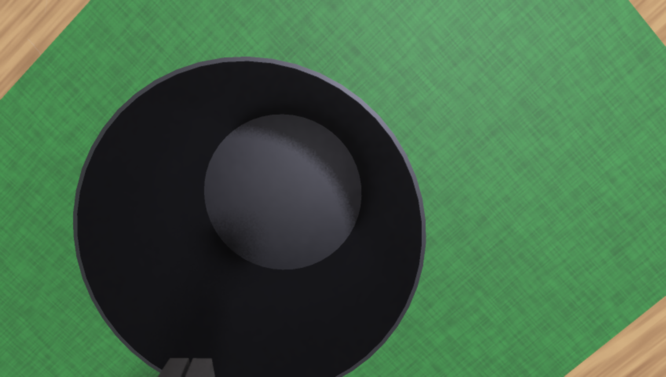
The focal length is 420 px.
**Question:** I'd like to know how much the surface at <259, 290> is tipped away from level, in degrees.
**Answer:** 78°

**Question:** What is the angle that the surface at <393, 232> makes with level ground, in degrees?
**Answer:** 81°

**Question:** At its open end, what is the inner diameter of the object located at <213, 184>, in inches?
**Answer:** 6 in

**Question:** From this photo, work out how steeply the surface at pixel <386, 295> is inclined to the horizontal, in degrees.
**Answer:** 83°

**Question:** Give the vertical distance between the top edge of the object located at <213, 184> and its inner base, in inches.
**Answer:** 4 in

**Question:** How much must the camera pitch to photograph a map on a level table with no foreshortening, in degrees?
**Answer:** 9°

